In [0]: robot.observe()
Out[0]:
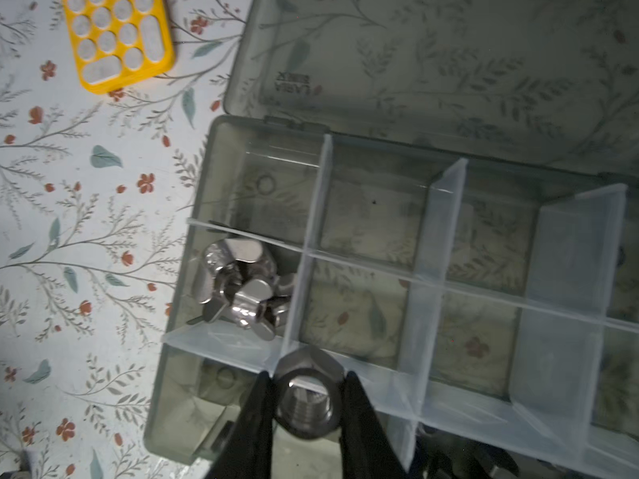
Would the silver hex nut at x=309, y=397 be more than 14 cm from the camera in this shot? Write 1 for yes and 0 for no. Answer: 0
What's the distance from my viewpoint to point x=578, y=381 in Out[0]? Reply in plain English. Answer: Somewhere near 13.8 cm.
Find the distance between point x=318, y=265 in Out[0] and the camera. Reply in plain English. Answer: It's about 20.1 cm away.
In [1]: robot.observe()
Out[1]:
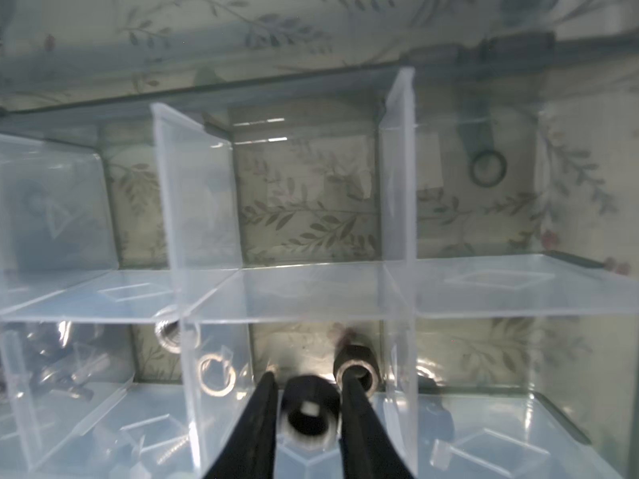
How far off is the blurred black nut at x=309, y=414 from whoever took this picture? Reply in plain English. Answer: The camera is 9.6 cm from the blurred black nut at x=309, y=414.
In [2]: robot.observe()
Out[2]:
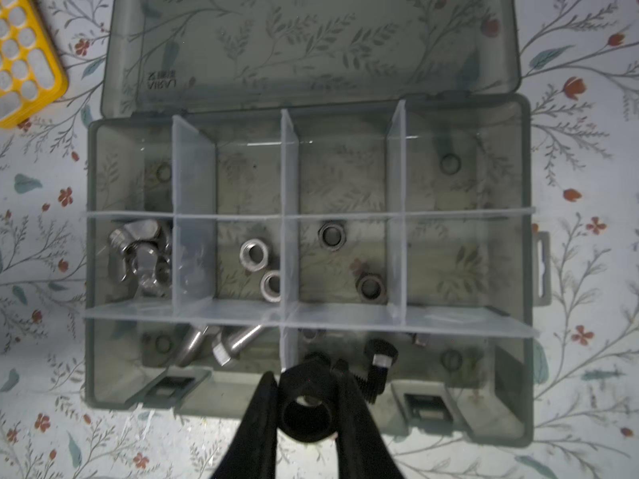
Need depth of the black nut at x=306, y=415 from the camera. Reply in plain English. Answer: I'd say 8.6 cm.
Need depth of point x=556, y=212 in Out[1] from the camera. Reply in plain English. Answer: Depth: 12.6 cm.
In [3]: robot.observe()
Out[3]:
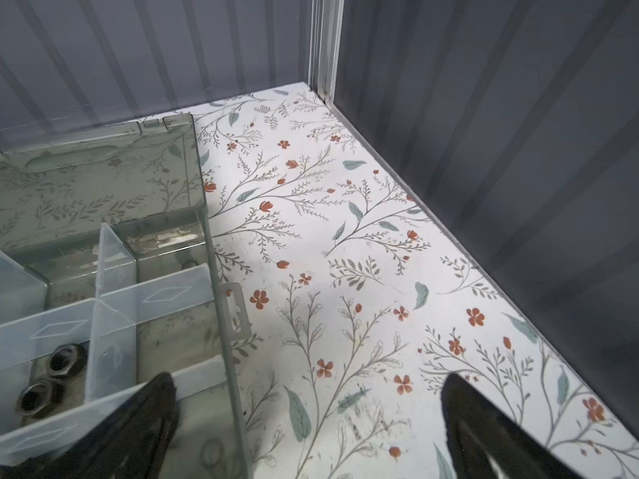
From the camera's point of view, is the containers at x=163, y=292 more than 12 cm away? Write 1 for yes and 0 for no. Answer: 1
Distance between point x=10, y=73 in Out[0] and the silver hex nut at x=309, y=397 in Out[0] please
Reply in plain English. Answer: Around 37.2 cm.
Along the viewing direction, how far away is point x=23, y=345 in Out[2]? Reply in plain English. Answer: 24.8 cm.
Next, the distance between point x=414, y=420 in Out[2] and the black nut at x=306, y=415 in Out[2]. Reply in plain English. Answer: It's about 12.3 cm.
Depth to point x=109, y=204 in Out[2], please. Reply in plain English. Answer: Its depth is about 20.2 cm.
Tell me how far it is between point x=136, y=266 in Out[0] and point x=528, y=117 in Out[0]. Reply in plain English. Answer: Somewhere around 31.4 cm.
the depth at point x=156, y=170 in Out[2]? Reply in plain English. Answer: Somewhere near 23.3 cm.
